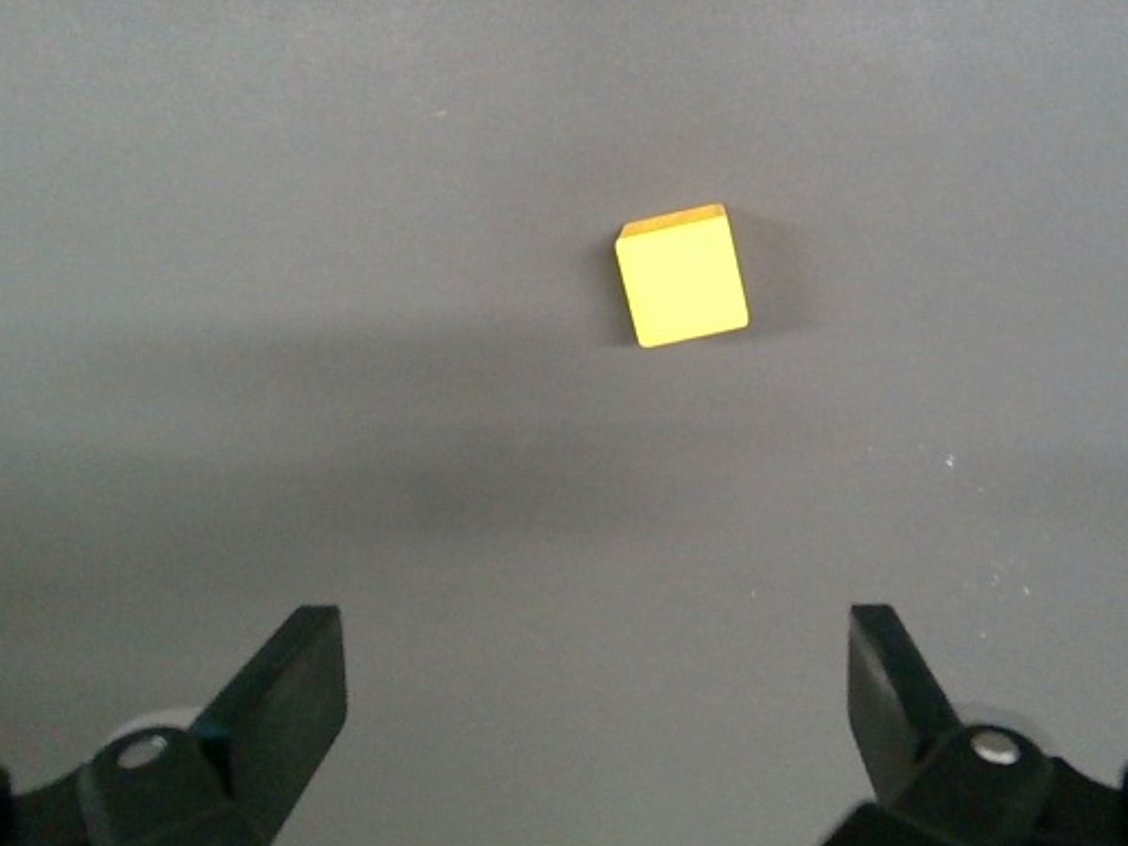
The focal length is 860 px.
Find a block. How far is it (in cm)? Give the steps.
Pixel: (677, 259)
Edge pixels: (626, 288), (737, 263)
Span in pixels = √((737 − 626)² + (288 − 263)²) = 114 px
Real span ≈ 4.9 cm
Distance = focal length × real span ÷ span in pixels = 860 × 4.9 ÷ 114 = 37.0 cm
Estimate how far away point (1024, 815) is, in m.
0.092
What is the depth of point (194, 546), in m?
0.476
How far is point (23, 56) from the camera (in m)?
0.415
